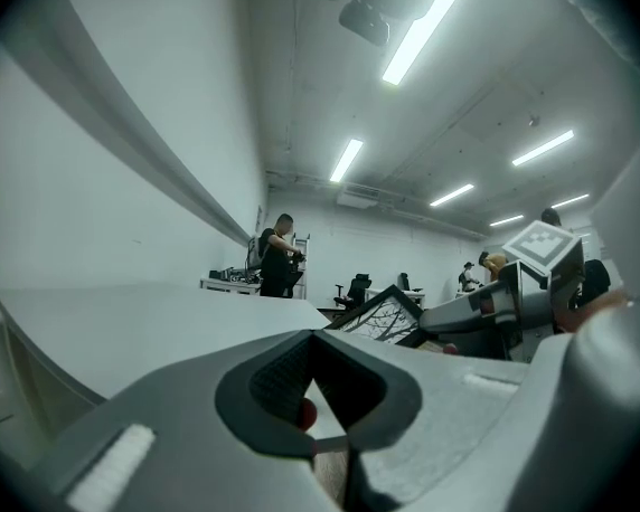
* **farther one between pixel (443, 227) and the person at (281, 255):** pixel (443, 227)
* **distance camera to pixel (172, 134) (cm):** 56.0
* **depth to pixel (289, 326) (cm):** 55.7
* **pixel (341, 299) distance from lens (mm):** 3245
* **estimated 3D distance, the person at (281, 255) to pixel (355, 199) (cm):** 280.7
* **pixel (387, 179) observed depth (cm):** 366.3
